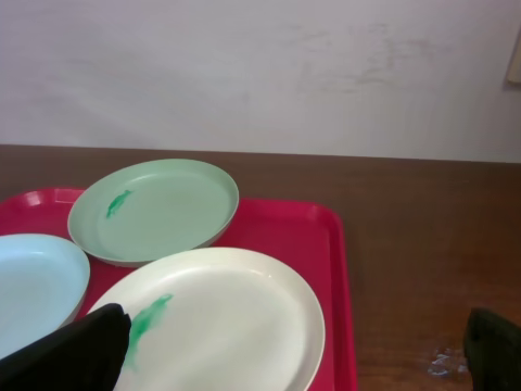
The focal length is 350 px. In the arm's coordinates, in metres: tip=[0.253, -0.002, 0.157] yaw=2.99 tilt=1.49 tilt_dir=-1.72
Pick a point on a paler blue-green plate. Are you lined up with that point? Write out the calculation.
Paler blue-green plate: pixel (4, 288)
Where the gripper would land if it went straight down: below the picture
Gap right in the picture: about -0.268 m
Gap up in the picture: about 0.173 m
Picture right, in the arm's axes = (cos(yaw), sin(yaw)) = (cos(2.99), sin(2.99)) = (-0.989, 0.151)
Picture up, in the arm's axes = (-sin(yaw), cos(yaw)) = (-0.151, -0.989)
Move = gap right * picture right + gap up * picture up = -0.268 * (-0.989, 0.151) + 0.173 * (-0.151, -0.989) = (0.239, -0.212) m
New position = tip + move = (0.253, -0.002) + (0.239, -0.212) = (0.492, -0.214) m
Length of the move = sqrt(0.239^2 + (-0.212)^2) = 0.319 m
Lined up (within 0.02 m)? 0.319 >= 0.02, so no
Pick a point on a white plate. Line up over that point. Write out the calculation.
White plate: pixel (233, 315)
Where the gripper would land if it went straight down: below the picture
Gap right in the picture: about -0.050 m
Gap up in the picture: about 0.153 m
Picture right, in the arm's axes = (cos(yaw), sin(yaw)) = (cos(2.99), sin(2.99)) = (-0.989, 0.151)
Picture up, in the arm's axes = (-sin(yaw), cos(yaw)) = (-0.151, -0.989)
Move = gap right * picture right + gap up * picture up = -0.050 * (-0.989, 0.151) + 0.153 * (-0.151, -0.989) = (0.026, -0.159) m
New position = tip + move = (0.253, -0.002) + (0.026, -0.159) = (0.279, -0.161) m
Length of the move = sqrt(0.026^2 + (-0.159)^2) = 0.161 m
Lined up before moving (within 0.02 m)? 0.161 >= 0.02, so no
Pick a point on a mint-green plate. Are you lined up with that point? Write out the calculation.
Mint-green plate: pixel (156, 206)
Where the gripper would land if it went straight down: below the picture
Gap right in the picture: about -0.175 m
Gap up in the picture: about 0.317 m
Picture right, in the arm's axes = (cos(yaw), sin(yaw)) = (cos(2.99), sin(2.99)) = (-0.989, 0.151)
Picture up, in the arm's axes = (-sin(yaw), cos(yaw)) = (-0.151, -0.989)
Move = gap right * picture right + gap up * picture up = -0.175 * (-0.989, 0.151) + 0.317 * (-0.151, -0.989) = (0.125, -0.340) m
New position = tip + move = (0.253, -0.002) + (0.125, -0.340) = (0.378, -0.342) m
Length of the move = sqrt(0.125^2 + (-0.340)^2) = 0.362 m
Lined up (within 0.02 m)? 0.362 >= 0.02, so no
